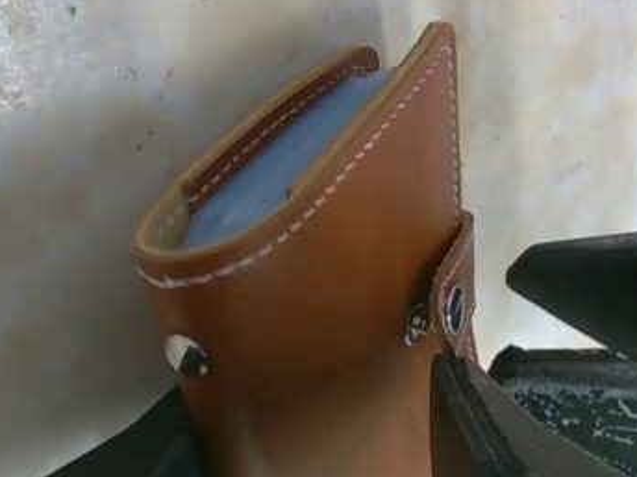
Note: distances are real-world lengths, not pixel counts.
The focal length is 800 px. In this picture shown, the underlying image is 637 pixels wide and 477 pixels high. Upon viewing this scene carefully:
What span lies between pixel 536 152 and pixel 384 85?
0.318 feet

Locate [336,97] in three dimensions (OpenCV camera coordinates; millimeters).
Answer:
(3, -23, 134)

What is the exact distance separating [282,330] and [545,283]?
3.30 inches

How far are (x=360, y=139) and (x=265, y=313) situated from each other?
0.03 metres

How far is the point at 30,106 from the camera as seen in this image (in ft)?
0.38

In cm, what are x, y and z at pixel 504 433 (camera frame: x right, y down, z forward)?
(2.3, 2.5, 9.9)

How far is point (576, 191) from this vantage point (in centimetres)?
23.4

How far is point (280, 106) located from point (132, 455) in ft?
0.19

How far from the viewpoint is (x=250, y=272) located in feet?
0.33

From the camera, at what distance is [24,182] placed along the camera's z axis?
117mm

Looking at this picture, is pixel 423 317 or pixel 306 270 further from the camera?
pixel 423 317

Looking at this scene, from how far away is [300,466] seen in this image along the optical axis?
0.12 meters

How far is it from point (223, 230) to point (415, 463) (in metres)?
0.08

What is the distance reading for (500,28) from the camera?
0.613 feet

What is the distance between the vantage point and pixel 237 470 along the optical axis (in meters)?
0.11

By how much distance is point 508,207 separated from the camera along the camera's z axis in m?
0.21

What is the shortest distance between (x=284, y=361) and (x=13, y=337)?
0.04 meters

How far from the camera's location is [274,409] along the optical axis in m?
0.11

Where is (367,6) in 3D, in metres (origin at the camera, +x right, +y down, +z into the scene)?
(0.010, -0.044, 0.155)

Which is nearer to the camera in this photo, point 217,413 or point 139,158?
point 217,413
